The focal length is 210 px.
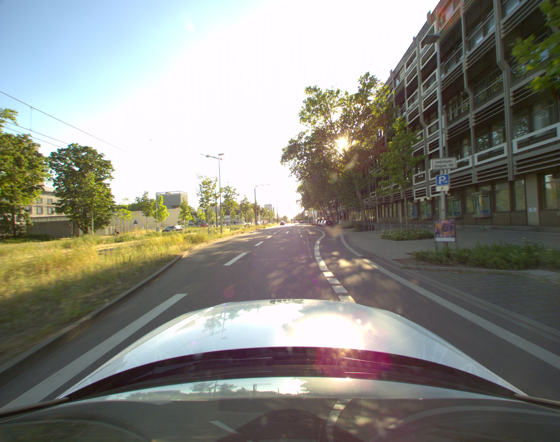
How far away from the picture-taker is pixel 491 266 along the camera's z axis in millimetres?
5711

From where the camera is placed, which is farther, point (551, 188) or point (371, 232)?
point (371, 232)

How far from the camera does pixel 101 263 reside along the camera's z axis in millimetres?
7695

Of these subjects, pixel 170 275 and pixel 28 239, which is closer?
pixel 170 275

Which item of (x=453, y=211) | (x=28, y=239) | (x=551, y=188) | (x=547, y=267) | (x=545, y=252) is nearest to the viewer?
(x=547, y=267)

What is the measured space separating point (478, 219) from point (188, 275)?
20.3 metres

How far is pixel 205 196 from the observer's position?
18.4 metres

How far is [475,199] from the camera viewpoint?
15.8m

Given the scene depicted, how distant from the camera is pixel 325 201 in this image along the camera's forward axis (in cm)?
4922

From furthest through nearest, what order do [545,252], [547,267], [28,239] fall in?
[28,239] → [545,252] → [547,267]

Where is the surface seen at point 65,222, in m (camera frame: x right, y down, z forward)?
(-41.77, 0.48, 40.03)

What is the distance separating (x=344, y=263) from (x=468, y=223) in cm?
1578

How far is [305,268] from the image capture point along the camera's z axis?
22.5 feet

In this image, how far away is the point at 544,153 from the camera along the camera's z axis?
38.3 feet

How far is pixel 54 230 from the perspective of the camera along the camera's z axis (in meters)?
40.2

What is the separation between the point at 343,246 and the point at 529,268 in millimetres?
7553

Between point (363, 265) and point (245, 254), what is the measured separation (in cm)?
536

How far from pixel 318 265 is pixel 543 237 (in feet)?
37.9

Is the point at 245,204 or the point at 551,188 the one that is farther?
the point at 245,204

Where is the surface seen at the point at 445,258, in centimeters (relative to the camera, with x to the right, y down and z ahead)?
(521, 123, 676)

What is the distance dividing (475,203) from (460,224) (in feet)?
7.98

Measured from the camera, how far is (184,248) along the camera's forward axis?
11.8 meters

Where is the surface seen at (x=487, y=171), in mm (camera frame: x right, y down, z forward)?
(13477, -3138, 13864)
